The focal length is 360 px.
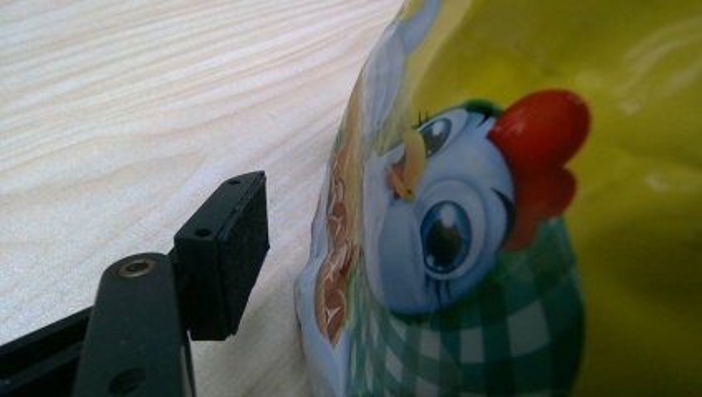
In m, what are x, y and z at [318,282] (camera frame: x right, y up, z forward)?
(-0.008, -0.022, 0.094)

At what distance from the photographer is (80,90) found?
144mm

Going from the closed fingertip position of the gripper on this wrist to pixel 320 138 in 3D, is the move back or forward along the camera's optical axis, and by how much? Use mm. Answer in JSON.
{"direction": "forward", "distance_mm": 58}

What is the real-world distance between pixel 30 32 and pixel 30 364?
0.163 meters

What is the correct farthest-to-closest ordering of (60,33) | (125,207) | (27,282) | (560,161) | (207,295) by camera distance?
1. (60,33)
2. (125,207)
3. (27,282)
4. (207,295)
5. (560,161)

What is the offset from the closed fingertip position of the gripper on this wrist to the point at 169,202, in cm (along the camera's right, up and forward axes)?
(-7.5, 0.1, 1.7)

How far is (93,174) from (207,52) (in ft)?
0.285

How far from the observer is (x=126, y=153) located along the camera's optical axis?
0.134 m

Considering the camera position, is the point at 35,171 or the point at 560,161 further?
the point at 35,171

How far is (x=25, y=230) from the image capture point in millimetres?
109

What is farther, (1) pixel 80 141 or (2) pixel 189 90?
(2) pixel 189 90

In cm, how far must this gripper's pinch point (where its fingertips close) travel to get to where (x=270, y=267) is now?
4.6

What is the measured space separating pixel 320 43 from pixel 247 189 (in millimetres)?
155

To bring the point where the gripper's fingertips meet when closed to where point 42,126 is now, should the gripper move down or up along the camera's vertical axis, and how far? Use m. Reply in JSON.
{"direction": "up", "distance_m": 0.028}

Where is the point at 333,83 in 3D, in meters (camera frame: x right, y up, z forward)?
(-0.009, 0.063, 0.196)

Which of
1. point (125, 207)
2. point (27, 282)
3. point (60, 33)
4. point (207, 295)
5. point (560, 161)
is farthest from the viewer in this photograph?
point (60, 33)

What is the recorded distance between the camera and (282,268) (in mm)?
127

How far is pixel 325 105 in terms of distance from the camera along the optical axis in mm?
184

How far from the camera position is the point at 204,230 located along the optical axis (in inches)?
2.79

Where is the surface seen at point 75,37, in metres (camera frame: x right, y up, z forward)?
(-0.123, 0.072, 0.159)

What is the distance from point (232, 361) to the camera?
10.6 centimetres

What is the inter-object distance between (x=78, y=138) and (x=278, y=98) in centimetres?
8.4

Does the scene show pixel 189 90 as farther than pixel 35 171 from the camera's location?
Yes

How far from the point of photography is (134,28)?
174 millimetres

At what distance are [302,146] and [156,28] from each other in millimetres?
98

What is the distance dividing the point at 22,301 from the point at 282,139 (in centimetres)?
10.3

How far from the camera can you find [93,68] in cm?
15.2
